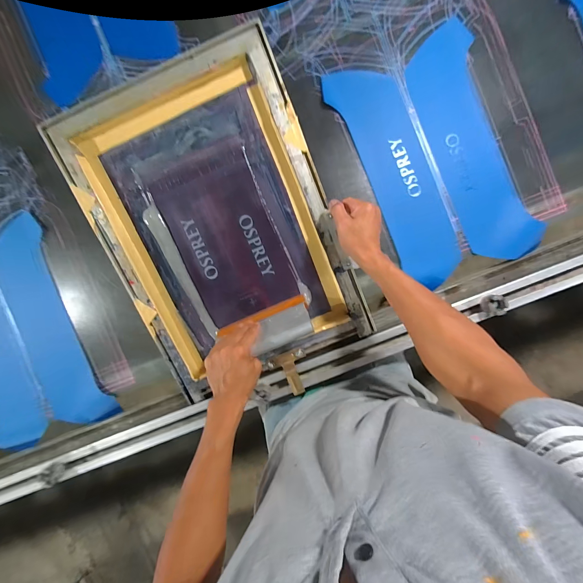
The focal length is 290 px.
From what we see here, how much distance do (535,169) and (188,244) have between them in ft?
2.343

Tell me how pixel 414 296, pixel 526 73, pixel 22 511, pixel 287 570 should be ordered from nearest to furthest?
pixel 287 570 → pixel 414 296 → pixel 526 73 → pixel 22 511

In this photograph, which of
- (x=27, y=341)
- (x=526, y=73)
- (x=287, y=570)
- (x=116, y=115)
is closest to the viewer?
(x=287, y=570)

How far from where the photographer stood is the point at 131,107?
1.686 feet

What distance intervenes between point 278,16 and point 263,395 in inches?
30.63

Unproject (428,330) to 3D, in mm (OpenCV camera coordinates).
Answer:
(193, 55, 403)

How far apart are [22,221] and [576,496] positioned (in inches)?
37.19

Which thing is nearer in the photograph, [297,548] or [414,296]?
[297,548]

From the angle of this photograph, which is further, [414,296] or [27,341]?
[27,341]

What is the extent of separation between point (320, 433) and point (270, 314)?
0.785ft

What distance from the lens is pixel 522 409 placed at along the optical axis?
0.269 meters

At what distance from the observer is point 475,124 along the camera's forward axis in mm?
578

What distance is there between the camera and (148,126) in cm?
53.1

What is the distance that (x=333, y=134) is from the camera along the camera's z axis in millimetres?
596

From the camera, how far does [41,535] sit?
134.0cm

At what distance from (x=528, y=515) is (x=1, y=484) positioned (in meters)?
0.923

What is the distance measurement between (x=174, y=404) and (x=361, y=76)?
80.3 cm

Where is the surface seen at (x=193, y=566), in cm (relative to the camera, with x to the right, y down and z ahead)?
(-12.0, 33.6, 34.9)

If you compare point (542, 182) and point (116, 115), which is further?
point (542, 182)

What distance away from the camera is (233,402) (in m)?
0.453

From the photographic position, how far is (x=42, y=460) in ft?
2.070

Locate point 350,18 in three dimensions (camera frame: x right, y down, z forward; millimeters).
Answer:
(119, -551, 579)

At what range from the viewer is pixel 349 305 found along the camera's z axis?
57.9 cm
